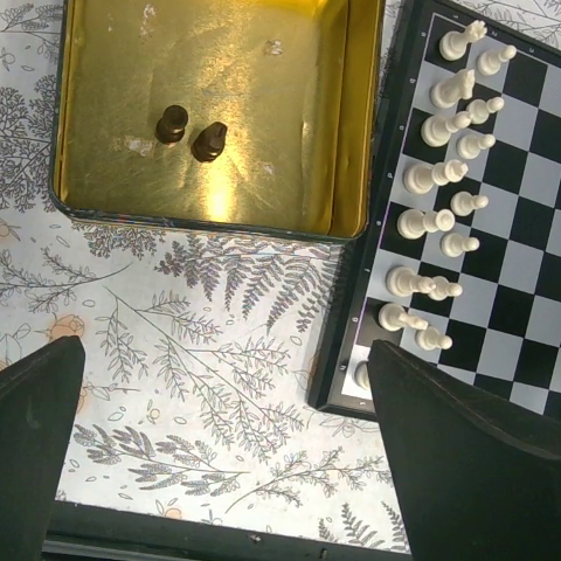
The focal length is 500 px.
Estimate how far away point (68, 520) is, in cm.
30.0
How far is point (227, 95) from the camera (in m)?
0.306
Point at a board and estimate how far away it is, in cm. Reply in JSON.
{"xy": [558, 175], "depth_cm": 35.2}
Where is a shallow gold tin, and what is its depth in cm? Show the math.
Pixel: (264, 63)
Edge pixels: (61, 97), (372, 120)
Apparent size = √((372 - 61)² + (120 - 97)²) = 312 px
True size ≈ 17.7 cm
Depth = focal length · true size / apparent size = 500 · 17.7 / 312 = 28.4 cm
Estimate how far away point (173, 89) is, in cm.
29.9
